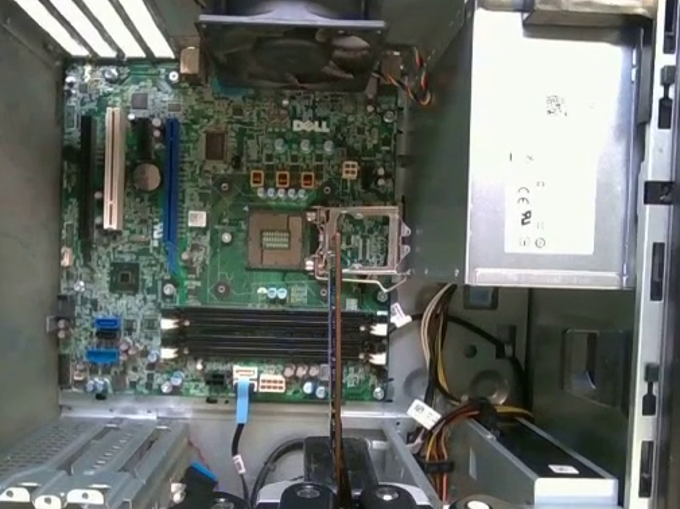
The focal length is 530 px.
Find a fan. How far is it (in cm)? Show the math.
Location: (284, 28)
Edges: (198, 26), (385, 32)
Span in pixels = √((385 − 198)² + (32 − 26)²) = 187 px
Physical span ≈ 8.9 cm
Depth = focal length × physical span / span in pixels = 530 × 8.9 / 187 = 25.2 cm
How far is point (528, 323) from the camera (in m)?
0.41
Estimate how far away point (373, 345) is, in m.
0.38
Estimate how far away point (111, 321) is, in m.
0.39
